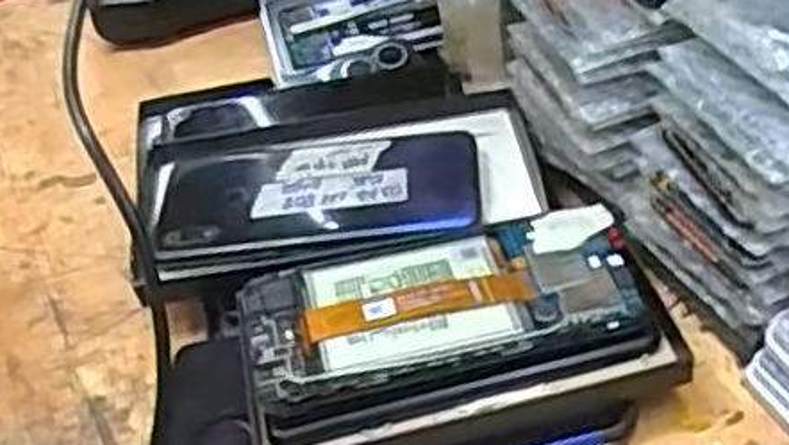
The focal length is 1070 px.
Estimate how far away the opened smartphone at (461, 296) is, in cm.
45.6
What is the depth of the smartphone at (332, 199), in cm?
53.0
